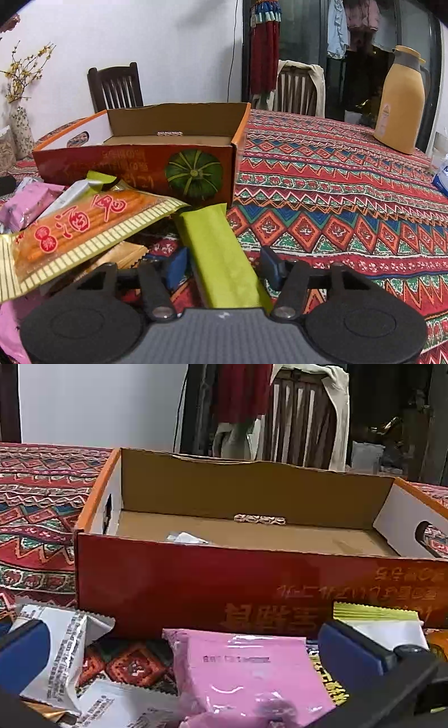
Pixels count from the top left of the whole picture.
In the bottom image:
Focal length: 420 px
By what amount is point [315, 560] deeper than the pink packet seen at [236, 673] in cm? 6.4 cm
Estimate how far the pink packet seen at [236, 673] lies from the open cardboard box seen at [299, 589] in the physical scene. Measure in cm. 8.6 cm
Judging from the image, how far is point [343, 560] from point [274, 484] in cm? 22.3 cm
